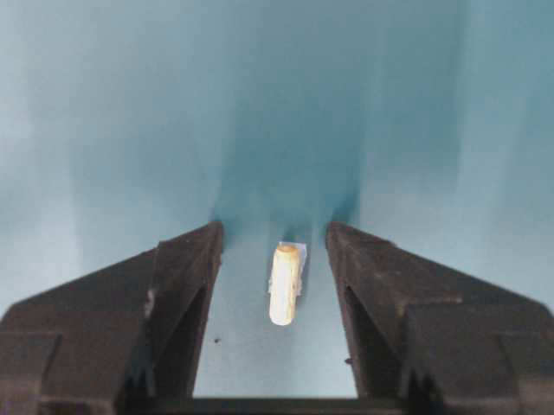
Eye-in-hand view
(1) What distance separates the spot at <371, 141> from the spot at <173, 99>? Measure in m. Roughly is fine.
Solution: 0.05
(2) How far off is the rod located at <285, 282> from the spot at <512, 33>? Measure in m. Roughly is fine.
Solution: 0.09
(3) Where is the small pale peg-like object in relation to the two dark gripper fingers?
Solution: Between them, near their tips
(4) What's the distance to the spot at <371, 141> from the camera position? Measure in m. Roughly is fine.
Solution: 0.15
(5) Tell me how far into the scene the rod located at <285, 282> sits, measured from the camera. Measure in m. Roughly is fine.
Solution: 0.15
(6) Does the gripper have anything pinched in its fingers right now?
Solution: No, the fingers look open
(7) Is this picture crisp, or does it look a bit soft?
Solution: Soft and somewhat blurry
